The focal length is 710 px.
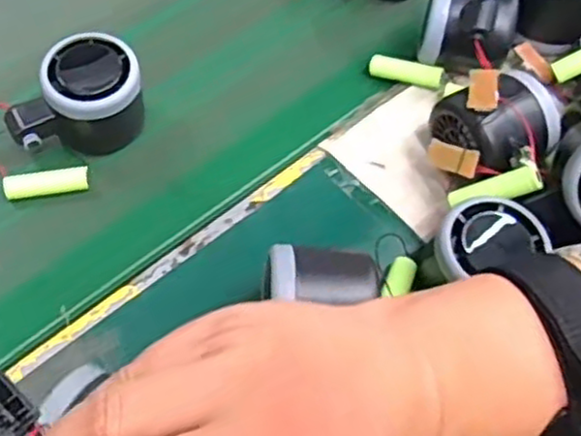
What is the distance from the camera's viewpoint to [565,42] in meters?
0.481

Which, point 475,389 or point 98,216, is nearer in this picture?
point 475,389

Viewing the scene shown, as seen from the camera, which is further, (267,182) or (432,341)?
(267,182)

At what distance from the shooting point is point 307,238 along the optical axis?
0.418m

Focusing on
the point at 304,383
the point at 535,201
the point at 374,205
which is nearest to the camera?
the point at 304,383

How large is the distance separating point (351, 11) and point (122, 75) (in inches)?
7.61

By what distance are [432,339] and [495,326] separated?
21 mm

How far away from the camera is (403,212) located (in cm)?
43.5

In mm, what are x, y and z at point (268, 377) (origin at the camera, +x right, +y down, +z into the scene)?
(-6, 39, 177)

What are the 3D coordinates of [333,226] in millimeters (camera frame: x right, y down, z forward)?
(25, 5, 426)

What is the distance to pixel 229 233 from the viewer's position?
421 millimetres

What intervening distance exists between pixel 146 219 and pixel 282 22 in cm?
19.1

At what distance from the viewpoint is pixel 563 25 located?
18.64 inches

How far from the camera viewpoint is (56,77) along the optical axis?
40.9 centimetres

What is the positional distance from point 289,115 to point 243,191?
74 mm

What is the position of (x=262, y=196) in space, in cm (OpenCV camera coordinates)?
(-1.7, -1.4, 43.9)

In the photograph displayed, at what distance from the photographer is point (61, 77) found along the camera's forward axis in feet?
1.342

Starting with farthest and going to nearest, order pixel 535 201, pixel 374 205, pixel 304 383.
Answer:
pixel 374 205
pixel 535 201
pixel 304 383

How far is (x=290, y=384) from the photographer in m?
0.176

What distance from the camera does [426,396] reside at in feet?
0.687

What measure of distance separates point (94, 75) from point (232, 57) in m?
0.126

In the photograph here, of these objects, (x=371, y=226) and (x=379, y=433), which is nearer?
(x=379, y=433)

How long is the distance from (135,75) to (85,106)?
35mm
